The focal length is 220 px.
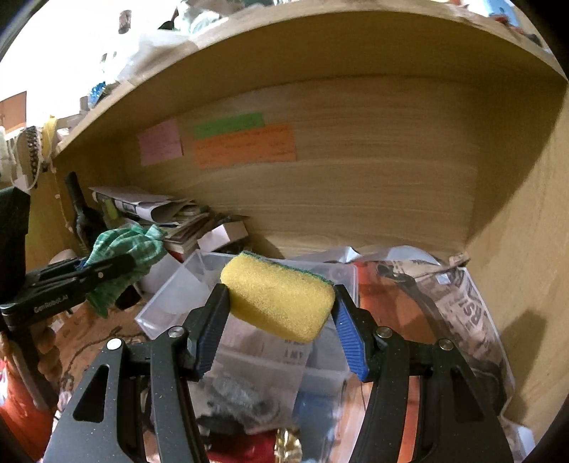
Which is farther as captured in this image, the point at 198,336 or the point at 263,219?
the point at 263,219

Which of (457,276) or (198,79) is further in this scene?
(457,276)

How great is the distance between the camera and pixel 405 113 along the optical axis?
247 millimetres

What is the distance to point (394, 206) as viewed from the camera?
325mm

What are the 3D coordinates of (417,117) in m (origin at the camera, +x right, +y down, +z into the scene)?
(0.204, -0.175, 0.242)

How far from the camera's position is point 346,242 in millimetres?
386

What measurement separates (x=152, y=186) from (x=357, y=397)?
58.1 centimetres

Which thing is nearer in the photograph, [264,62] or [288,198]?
[264,62]

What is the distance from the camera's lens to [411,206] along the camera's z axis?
31.3cm

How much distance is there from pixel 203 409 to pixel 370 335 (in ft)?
0.629

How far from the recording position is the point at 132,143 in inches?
16.84

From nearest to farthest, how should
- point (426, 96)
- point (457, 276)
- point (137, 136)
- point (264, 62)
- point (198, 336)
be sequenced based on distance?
point (198, 336) < point (264, 62) < point (426, 96) < point (457, 276) < point (137, 136)

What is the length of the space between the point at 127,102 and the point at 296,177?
280mm

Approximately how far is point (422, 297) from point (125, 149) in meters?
0.737

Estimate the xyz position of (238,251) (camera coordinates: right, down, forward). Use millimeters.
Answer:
(-77, 30, 409)

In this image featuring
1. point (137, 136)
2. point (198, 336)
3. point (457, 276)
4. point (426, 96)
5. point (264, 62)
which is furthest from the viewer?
point (137, 136)

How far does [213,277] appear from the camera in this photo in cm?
37.7

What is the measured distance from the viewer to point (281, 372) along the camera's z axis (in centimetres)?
17.6

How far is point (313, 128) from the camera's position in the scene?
309 mm

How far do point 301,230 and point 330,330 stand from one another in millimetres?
192

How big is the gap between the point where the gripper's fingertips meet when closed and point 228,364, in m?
0.139

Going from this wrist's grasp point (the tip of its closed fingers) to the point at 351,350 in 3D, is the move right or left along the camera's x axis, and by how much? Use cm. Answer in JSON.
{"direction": "right", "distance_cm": 2.8}

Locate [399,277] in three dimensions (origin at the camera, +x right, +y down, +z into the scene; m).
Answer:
(0.224, 0.077, 0.362)

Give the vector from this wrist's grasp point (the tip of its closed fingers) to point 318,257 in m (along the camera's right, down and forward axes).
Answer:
(0.072, 0.004, 0.285)

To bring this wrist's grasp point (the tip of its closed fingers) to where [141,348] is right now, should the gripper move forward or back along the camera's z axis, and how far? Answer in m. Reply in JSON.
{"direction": "back", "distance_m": 0.065}

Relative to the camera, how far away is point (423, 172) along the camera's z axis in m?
0.280

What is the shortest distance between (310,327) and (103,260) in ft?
0.573
